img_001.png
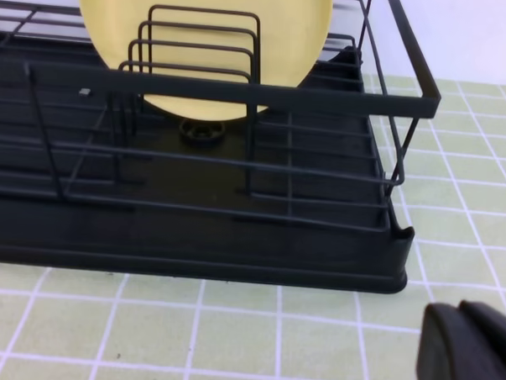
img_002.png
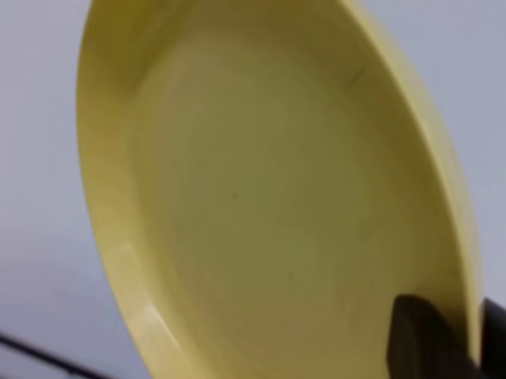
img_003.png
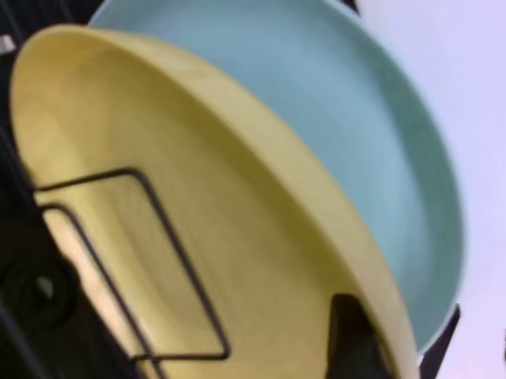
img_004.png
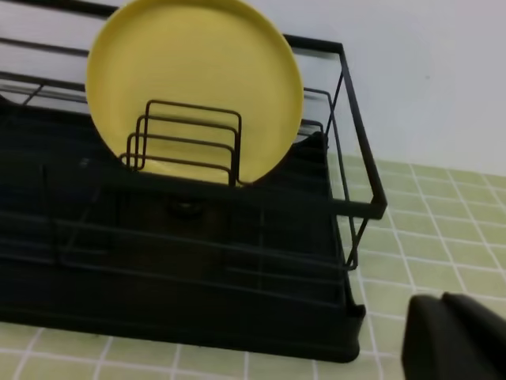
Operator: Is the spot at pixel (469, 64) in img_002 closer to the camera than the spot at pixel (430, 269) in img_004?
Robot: yes
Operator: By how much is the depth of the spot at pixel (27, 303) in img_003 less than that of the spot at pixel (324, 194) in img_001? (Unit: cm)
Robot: 14.6
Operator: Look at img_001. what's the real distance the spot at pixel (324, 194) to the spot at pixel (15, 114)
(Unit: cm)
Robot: 27.2
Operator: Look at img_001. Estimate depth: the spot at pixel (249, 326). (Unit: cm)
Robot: 31.1
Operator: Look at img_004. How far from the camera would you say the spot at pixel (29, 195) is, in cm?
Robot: 45.1
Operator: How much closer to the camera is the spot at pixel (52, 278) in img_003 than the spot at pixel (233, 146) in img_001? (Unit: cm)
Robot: 17.5
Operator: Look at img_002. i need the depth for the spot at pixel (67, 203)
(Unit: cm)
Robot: 36.5
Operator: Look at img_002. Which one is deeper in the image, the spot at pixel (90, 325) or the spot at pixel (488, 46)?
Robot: spot at pixel (90, 325)
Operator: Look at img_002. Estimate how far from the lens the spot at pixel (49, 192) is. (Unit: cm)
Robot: 36.9
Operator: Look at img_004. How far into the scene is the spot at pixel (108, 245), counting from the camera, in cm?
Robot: 41.0
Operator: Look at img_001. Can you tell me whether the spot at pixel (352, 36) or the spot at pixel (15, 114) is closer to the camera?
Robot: spot at pixel (15, 114)
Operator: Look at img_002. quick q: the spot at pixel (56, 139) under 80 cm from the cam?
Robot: yes
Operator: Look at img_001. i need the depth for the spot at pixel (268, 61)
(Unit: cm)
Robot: 44.0
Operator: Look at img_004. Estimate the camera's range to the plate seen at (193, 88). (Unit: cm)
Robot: 45.2
